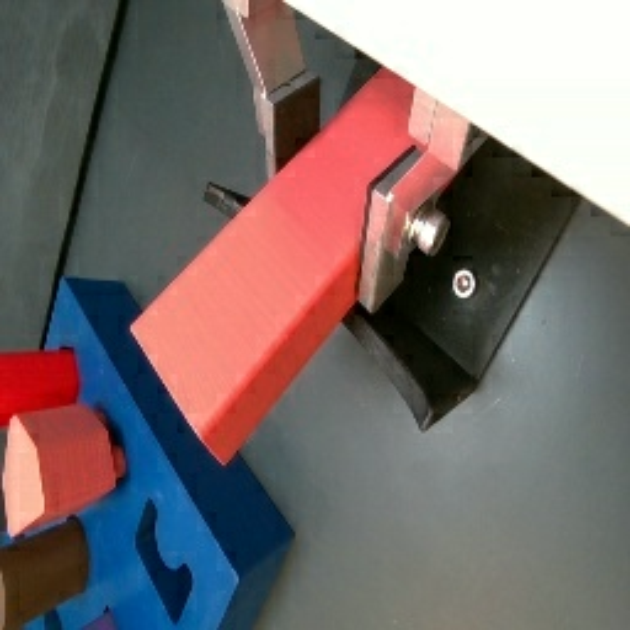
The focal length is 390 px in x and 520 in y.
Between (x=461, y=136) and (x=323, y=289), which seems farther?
(x=323, y=289)

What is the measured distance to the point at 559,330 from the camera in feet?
0.526

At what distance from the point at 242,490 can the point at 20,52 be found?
34.2cm

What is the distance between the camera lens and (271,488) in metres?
0.245

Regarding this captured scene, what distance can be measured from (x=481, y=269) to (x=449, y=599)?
0.391 feet

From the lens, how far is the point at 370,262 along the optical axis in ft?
0.432

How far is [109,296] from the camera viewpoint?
315 mm

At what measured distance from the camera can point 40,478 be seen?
0.207m

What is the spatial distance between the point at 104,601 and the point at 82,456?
0.093 m

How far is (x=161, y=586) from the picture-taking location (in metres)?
0.234

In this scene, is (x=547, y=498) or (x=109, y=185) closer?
(x=547, y=498)

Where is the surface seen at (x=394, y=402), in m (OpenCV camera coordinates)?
(0.046, 0.033, 0.201)

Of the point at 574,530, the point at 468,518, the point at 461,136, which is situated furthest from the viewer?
the point at 468,518

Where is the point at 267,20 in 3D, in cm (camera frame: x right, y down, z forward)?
(-1.4, -7.5, 12.9)

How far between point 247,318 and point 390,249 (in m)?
0.050

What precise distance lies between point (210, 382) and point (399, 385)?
63 mm

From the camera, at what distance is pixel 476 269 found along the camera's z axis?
0.172 meters

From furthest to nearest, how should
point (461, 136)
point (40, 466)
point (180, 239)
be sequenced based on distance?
point (180, 239), point (40, 466), point (461, 136)

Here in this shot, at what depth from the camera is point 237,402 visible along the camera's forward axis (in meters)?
0.112

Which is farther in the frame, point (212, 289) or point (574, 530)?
point (574, 530)

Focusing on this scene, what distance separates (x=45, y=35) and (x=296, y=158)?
31.7cm

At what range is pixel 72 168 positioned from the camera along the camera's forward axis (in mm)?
370

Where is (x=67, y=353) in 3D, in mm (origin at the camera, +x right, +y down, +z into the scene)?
(-180, 20, 286)
